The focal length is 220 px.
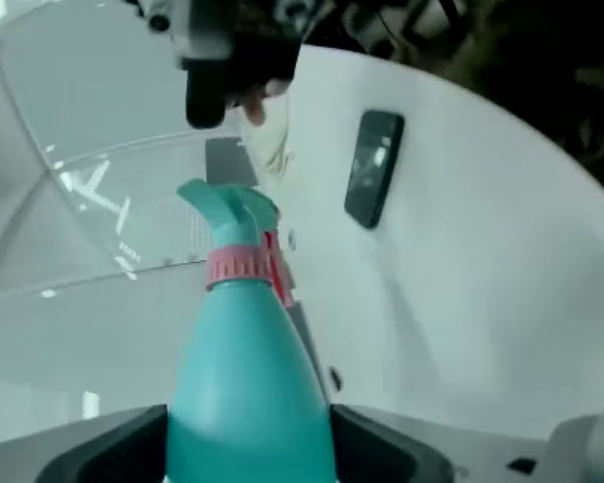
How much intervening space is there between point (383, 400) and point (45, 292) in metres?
1.171

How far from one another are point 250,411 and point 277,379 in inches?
0.74

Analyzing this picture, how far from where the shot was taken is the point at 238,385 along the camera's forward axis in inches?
3.16

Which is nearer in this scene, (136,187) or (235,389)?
(235,389)

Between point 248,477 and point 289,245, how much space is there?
0.700 metres

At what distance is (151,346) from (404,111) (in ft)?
2.426

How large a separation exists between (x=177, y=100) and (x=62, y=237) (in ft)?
3.822

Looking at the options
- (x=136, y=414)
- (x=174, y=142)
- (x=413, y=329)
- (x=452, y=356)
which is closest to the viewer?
(x=136, y=414)

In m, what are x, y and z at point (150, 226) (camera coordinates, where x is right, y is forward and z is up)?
(-0.637, 0.839, 0.092)

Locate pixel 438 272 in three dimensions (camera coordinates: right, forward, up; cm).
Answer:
(14.1, 22.4, -2.6)

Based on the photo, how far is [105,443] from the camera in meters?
0.035

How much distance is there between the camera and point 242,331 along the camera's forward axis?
0.310ft

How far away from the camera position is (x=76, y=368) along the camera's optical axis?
386mm

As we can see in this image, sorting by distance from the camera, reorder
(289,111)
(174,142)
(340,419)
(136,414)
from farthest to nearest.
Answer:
(174,142)
(289,111)
(340,419)
(136,414)

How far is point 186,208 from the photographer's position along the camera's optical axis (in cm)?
94.6

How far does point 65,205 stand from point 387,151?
5.228 ft

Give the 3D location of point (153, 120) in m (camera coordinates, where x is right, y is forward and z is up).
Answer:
(-0.987, 1.358, 0.929)

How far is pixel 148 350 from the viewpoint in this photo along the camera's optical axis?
0.488 m

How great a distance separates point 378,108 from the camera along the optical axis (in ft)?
0.934

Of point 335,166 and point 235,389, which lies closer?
point 235,389

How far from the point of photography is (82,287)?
0.579m

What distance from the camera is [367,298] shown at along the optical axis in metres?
0.349

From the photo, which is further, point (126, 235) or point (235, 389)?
point (126, 235)
